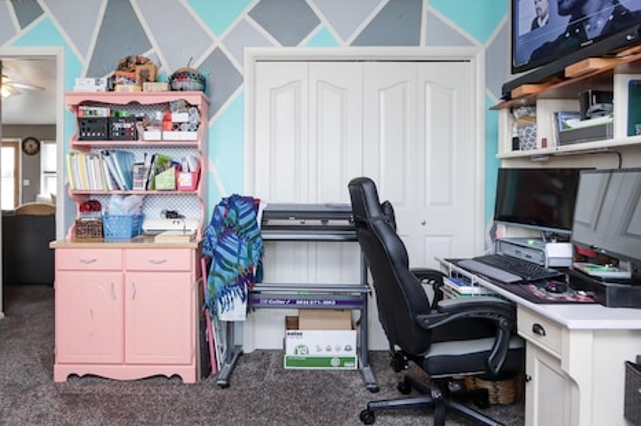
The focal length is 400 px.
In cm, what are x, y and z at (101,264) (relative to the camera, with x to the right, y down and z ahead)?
(-128, 30, 226)

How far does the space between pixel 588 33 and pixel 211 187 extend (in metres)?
2.25

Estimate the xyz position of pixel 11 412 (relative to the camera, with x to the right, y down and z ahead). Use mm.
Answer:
(-1574, 1017, 1961)

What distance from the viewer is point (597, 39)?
1.85 metres

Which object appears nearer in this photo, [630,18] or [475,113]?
[630,18]

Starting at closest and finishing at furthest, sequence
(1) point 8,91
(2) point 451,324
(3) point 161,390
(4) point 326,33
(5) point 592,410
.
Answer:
1. (5) point 592,410
2. (2) point 451,324
3. (3) point 161,390
4. (4) point 326,33
5. (1) point 8,91

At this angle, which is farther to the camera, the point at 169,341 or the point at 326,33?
the point at 326,33

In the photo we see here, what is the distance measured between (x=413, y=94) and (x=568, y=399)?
6.64ft

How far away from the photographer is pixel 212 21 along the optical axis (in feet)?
8.82

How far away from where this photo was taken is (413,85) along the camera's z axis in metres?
2.87

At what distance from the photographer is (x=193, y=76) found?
2469 mm

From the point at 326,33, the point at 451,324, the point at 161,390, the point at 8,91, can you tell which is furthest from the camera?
the point at 8,91

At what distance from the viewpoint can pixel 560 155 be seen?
2320 mm

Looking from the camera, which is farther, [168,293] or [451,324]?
[168,293]

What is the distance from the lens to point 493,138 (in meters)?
2.92

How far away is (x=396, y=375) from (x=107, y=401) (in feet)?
5.46

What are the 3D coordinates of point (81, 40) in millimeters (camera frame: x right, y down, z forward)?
(-1680, -1216, 2630)

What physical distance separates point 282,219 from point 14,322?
2.57m

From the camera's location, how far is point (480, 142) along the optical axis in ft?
9.47

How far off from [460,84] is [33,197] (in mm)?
8751

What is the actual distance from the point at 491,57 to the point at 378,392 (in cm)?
231

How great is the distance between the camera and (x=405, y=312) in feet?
5.64

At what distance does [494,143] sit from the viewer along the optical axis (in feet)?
9.58
